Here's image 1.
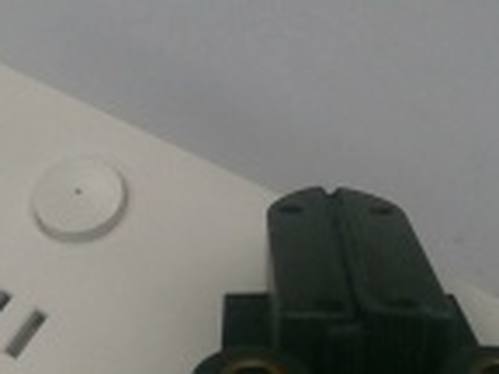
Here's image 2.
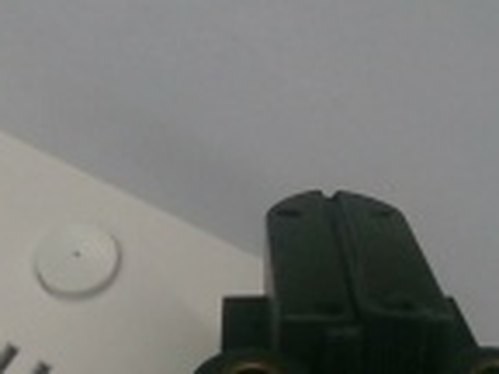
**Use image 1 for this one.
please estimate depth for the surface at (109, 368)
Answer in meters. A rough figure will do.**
0.10m

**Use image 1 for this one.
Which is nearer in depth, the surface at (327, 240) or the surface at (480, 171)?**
the surface at (327, 240)

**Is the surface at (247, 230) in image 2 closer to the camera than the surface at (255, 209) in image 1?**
no

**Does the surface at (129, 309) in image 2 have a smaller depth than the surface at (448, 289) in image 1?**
no

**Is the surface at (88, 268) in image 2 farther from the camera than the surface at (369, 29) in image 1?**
no

